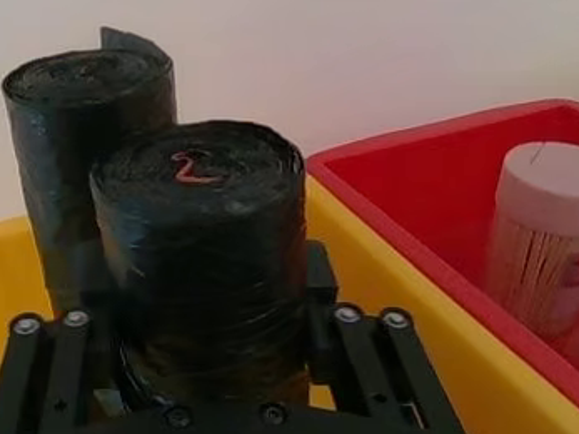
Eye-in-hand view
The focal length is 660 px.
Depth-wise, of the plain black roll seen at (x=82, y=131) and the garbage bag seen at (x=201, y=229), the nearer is the garbage bag.
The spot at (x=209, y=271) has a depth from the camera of 5.6 inches.
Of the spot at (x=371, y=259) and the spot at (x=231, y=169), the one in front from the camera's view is the spot at (x=231, y=169).
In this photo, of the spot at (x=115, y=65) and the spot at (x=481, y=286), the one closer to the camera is the spot at (x=115, y=65).
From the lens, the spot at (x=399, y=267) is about 11.4 inches away.
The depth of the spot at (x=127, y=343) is 6.1 inches.
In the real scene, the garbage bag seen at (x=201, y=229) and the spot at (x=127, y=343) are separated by 1.5 inches, point to point.
